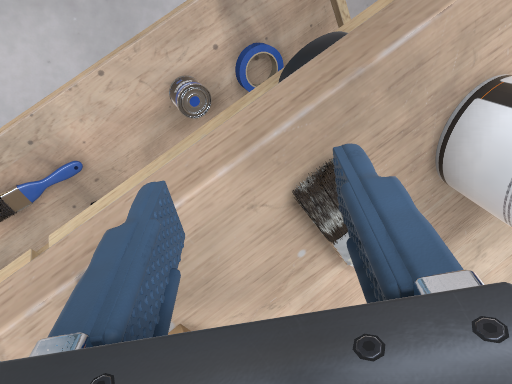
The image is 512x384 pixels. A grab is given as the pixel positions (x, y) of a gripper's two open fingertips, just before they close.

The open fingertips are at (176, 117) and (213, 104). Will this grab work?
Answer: Yes

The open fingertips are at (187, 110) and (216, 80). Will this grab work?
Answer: No

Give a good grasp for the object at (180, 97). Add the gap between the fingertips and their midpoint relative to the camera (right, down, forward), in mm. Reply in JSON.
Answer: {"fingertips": [[176, 112], [205, 82]], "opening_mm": 90, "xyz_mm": [-139, -202, 816]}

